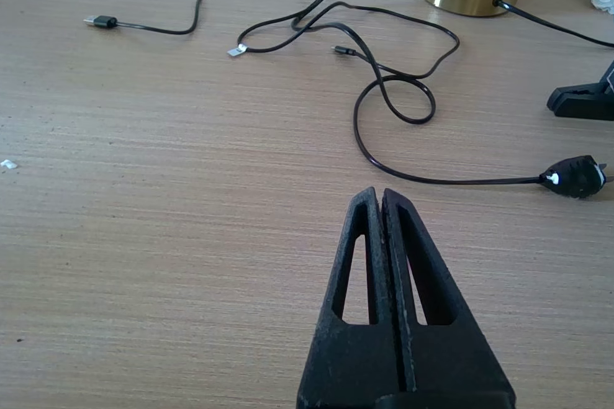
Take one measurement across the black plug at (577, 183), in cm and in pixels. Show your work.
True span ≈ 3.1 cm
Opposite edges: (568, 158), (583, 197)
Span in pixels = √((583 - 568)² + (197 - 158)²) = 42 px
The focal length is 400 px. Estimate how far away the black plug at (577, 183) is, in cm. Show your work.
Distance from the camera = focal length · true span / span in pixels = 400 · 3.1 / 42 = 29.5 cm
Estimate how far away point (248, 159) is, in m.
0.308
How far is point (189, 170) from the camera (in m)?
0.299
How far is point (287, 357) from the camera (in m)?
0.225
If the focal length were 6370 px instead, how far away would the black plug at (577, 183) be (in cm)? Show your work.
Distance from the camera = focal length · true span / span in pixels = 6370 · 3.1 / 42 = 470.2 cm
